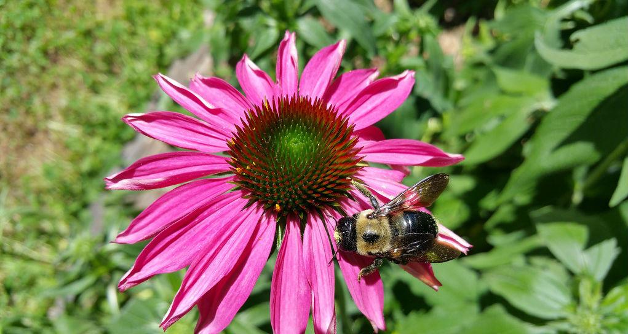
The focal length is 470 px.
Distance, the pink petal at 166,171 to the bee at 396,228 (centimeters)?
5.5cm.

What's the physical length of the pink petal at 166,171 (centimeters)?
2.8cm.

I'm about to grab the pink petal at 166,171. How wide is it (centimeters)?
0.7cm.

